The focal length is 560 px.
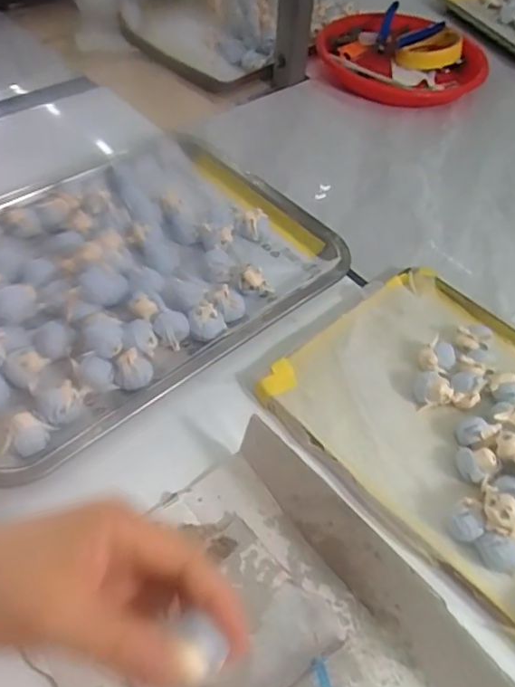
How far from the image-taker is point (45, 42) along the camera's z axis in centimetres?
78.9

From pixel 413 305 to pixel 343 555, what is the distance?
0.780 ft

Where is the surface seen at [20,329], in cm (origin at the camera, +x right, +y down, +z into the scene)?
(-17.5, -1.1, 41.8)

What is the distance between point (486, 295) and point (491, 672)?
0.333 m

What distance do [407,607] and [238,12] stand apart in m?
0.799

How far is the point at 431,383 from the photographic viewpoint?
1.366ft

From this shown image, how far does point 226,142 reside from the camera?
647 mm

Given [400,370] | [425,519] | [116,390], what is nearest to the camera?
[425,519]

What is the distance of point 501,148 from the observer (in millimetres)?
669

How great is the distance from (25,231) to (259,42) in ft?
1.469

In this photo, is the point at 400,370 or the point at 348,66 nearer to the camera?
the point at 400,370

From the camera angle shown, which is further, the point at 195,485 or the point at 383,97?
the point at 383,97

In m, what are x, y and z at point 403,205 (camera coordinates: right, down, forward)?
(0.154, -0.146, 0.596)

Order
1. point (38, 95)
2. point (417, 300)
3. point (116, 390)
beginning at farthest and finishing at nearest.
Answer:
point (38, 95) > point (417, 300) > point (116, 390)

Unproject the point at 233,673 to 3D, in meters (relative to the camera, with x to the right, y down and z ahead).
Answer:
(-0.013, 0.177, 0.302)

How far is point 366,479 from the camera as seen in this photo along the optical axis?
0.377m

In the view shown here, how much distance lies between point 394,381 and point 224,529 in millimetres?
178

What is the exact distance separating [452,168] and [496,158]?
0.061 metres

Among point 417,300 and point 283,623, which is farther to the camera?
point 417,300

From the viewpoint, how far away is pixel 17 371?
1.290ft

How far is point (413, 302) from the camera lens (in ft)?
1.603

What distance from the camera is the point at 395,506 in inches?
14.43

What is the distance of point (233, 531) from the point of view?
0.349 m
